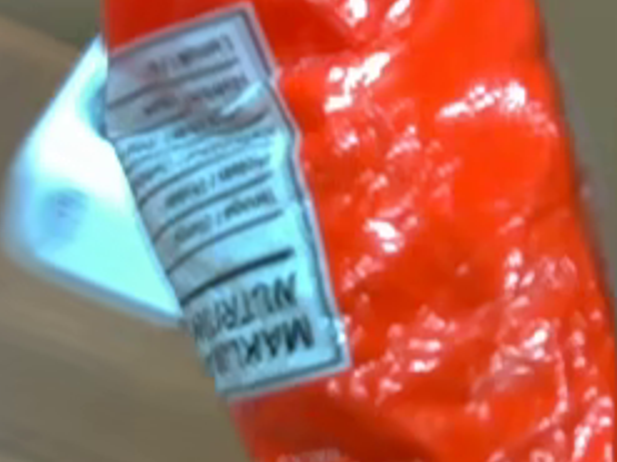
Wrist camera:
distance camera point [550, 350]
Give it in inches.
2.4 in
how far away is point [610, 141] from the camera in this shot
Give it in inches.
16.6 in
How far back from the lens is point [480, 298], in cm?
6.1 cm
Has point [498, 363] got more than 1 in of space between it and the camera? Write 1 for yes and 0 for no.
1
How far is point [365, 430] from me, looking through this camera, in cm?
5.9 cm
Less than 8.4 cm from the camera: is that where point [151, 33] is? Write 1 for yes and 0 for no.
1
